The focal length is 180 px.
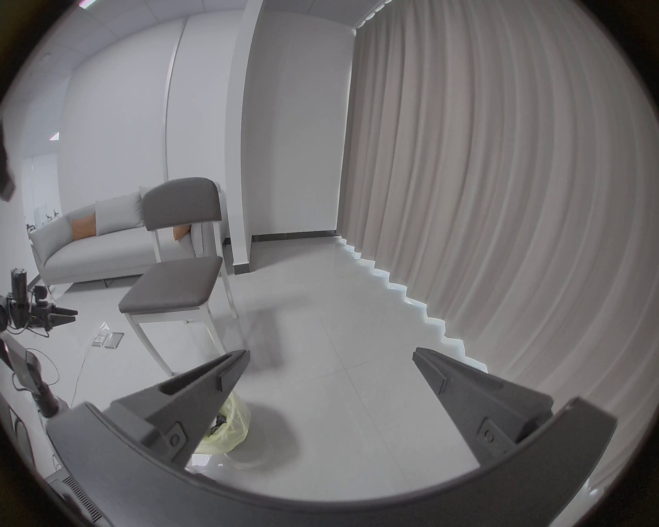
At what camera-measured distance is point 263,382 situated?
0.670 metres

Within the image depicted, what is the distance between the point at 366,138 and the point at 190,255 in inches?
74.54

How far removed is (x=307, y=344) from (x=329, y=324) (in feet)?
0.654

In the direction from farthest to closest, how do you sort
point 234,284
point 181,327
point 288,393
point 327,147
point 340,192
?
point 340,192
point 327,147
point 234,284
point 181,327
point 288,393

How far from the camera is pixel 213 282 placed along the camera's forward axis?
59.5cm

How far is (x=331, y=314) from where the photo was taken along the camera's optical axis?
111.1 centimetres

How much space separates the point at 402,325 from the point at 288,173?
1.883m

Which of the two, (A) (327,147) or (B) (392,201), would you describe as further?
(A) (327,147)

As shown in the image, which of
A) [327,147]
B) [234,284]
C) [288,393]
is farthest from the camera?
[327,147]

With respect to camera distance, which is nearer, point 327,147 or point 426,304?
point 426,304

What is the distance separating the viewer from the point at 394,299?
4.236ft

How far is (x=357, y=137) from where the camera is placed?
1642 mm

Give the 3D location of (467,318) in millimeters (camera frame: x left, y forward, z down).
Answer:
(-788, 829, 309)

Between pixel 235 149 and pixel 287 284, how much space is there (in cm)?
107.2

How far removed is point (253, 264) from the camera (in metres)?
1.613

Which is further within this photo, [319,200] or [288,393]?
[319,200]

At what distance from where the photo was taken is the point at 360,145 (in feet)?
5.260

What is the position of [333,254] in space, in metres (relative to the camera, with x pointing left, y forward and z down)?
(-0.043, 1.927, -0.098)

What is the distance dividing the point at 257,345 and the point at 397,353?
746 mm

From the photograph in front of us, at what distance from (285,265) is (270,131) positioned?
4.773ft

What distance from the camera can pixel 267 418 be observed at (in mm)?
536

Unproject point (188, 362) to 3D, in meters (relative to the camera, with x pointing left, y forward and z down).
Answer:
(0.706, 0.672, 0.494)

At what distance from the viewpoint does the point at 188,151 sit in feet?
4.393
